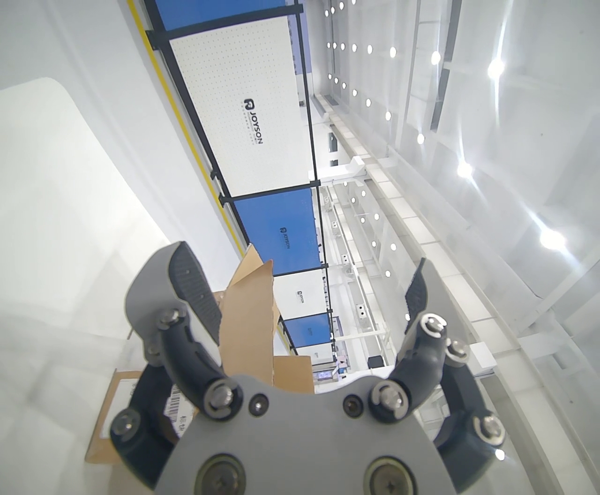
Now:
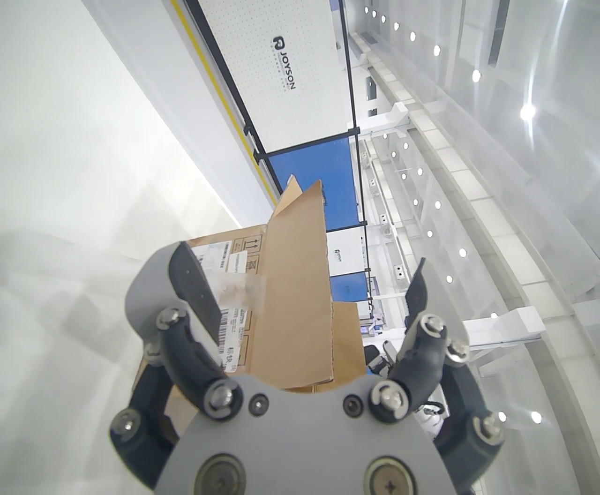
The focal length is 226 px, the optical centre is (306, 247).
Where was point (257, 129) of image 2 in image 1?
[223, 173]
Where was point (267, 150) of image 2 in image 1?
[233, 194]
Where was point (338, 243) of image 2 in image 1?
[300, 285]
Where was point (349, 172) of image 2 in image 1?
[311, 218]
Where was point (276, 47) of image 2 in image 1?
[247, 107]
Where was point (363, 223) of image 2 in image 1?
[325, 265]
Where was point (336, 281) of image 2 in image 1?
[298, 323]
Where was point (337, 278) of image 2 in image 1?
[299, 320]
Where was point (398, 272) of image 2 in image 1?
[360, 311]
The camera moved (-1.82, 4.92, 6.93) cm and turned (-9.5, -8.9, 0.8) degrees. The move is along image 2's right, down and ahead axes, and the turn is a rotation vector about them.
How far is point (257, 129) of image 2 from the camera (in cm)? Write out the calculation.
In image 1: (223, 173)
Lens distortion: small
Corrected for the turn = (223, 173) rotated by (9.5, 8.9, -0.8) degrees = (255, 134)
Shift in y = 134 − 129 = 5 px, too small to triangulate
Depth ≈ 227.5 cm
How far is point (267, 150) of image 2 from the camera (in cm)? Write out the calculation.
In image 1: (233, 194)
Lens distortion: small
Corrected for the turn = (233, 194) rotated by (9.5, 8.9, -0.8) degrees = (266, 156)
Shift in y = 156 − 150 = 6 px, too small to triangulate
Depth ≈ 245.2 cm
